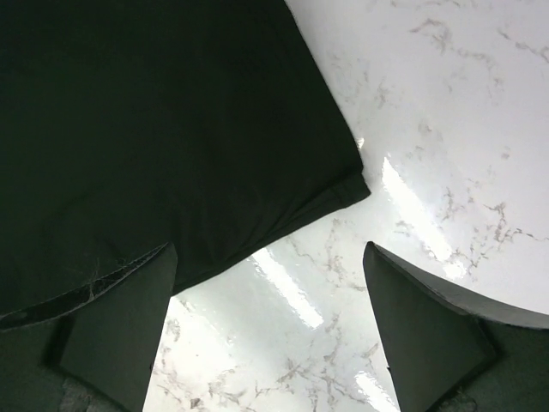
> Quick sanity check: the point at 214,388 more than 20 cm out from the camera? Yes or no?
Yes.
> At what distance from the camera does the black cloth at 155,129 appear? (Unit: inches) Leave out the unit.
8.1
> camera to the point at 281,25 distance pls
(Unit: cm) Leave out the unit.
18.1
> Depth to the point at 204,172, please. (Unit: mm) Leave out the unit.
211
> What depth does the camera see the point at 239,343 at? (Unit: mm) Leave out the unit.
250
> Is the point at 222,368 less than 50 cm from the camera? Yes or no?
Yes.
